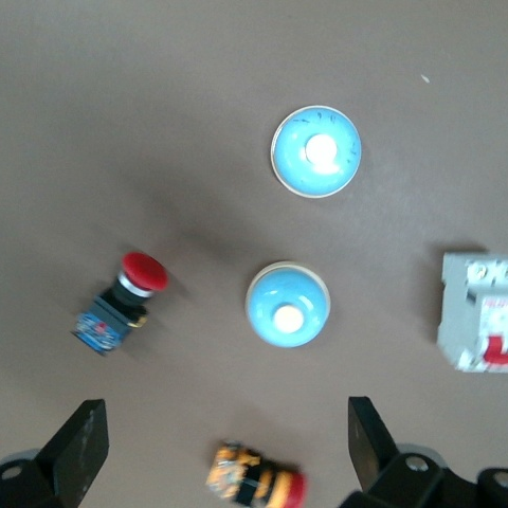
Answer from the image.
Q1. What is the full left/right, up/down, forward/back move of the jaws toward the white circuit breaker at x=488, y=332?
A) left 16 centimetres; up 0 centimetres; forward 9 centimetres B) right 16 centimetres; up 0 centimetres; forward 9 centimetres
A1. B

